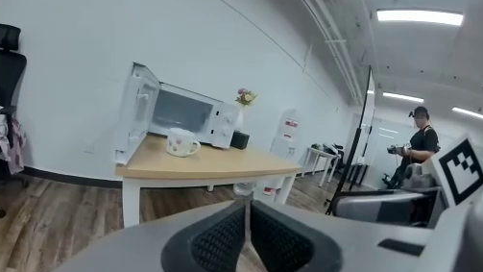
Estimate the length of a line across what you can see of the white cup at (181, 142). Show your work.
Real size ≈ 11.7 cm
Opposite edges: (167, 142), (199, 142)
Size in the image = 199 - 167 = 32 px
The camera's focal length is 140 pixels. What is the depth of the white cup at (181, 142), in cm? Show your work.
Depth = focal length * real size / size in the image = 140 * 11.7 / 32 = 51.2 cm
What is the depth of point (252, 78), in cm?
184.4
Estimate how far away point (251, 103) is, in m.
1.010
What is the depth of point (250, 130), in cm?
202.3
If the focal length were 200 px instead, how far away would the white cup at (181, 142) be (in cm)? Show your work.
Depth = focal length * real size / size in the image = 200 * 11.7 / 32 = 73.1 cm
